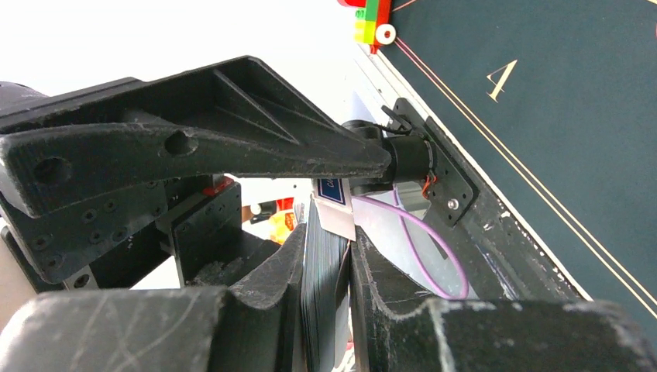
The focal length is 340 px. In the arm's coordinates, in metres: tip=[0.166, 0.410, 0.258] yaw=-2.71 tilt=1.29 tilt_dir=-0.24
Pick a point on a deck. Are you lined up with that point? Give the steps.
Deck: at (321, 303)
Spot straight below the gripper: (330, 250)
Offset right in the picture ≈ 0.043 m (measured in the arm's xy plane; from this camera angle, the point appears left of the landing spot)
Offset up in the picture ≈ 0.000 m
Picture right, in the arm's axes = (cos(yaw), sin(yaw)) = (cos(-2.71), sin(-2.71)) = (-0.908, -0.418)
Picture up, in the arm's axes = (-sin(yaw), cos(yaw)) = (0.418, -0.908)
Move = offset right * picture right + offset up * picture up = 0.043 * (-0.908, -0.418) + 0.000 * (0.418, -0.908) = (-0.039, -0.018) m
New position = tip + move = (0.166, 0.410) + (-0.039, -0.018) = (0.127, 0.392) m
Distance to move = sqrt((-0.039)^2 + (-0.018)^2) = 0.043 m
Lined up (within 0.02 m)? 0.043 >= 0.02, so no
